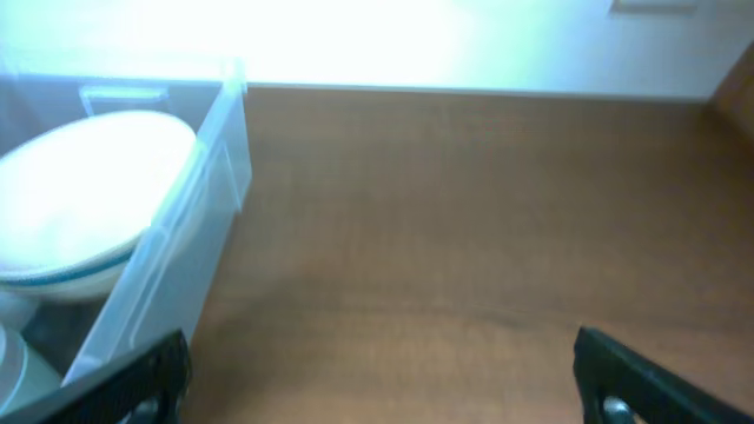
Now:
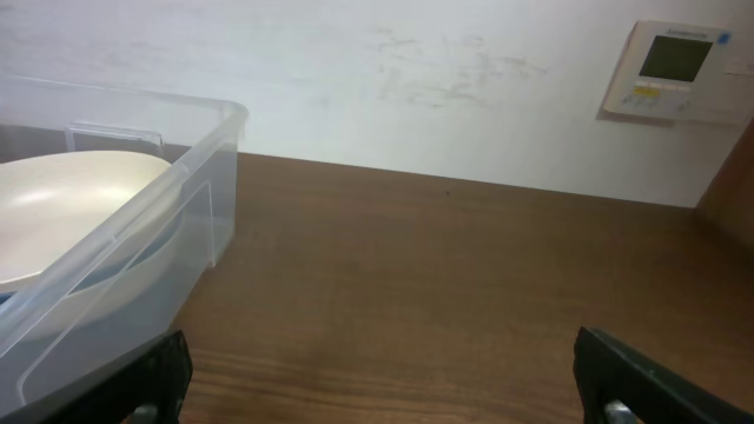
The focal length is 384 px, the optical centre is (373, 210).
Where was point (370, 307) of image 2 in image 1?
[380, 235]
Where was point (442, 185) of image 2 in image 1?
[446, 99]
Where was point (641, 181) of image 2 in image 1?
[653, 76]
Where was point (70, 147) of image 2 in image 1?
[88, 112]
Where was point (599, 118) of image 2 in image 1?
[611, 12]
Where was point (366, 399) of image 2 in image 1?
[381, 314]
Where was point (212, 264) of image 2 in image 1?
[239, 208]
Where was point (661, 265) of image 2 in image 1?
[655, 169]
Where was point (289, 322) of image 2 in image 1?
[312, 254]
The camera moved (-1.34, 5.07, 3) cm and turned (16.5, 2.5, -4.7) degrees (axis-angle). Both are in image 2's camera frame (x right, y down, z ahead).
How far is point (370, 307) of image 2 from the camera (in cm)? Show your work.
In image 1: (380, 235)
Lens distortion: small
Without the rotation = (380, 235) rotated by (-16.5, -2.5, 4.7) degrees = (356, 351)
Shift in y = 351 - 307 = 44 px
Pixels from centre = 351 - 210 = 141 px
Depth = (focal length * move down - pixels from centre * move ahead) / shift = (384 * 5.07 - 141 * 3) / 44 = (1946.88 - 423) / 44 = 1523.88 / 44 = 34.6 cm
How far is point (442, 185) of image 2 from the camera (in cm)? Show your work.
In image 1: (446, 99)
Lens distortion: small
Without the rotation = (446, 99) rotated by (-16.5, -2.5, 4.7) degrees = (430, 218)
Shift in y = 218 - 185 = 33 px
Pixels from centre = 218 - 210 = 8 px
Depth = (focal length * move down - pixels from centre * move ahead) / shift = (384 * 5.07 - 8 * 3) / 33 = (1946.88 - 24) / 33 = 1922.88 / 33 = 58.3 cm
